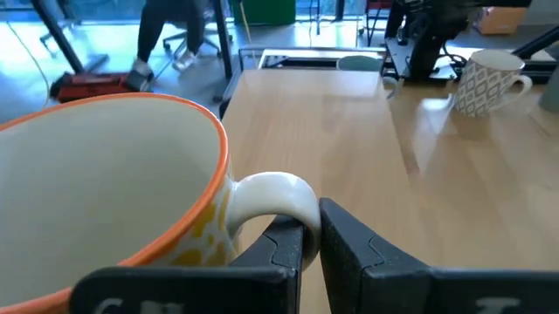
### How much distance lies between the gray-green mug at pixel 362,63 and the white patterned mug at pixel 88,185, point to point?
It comes to 52.8 cm.

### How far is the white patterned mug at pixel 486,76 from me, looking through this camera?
Depth: 49.3 cm.

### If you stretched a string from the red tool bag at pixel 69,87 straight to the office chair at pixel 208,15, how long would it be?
Roughly 122.4 cm.

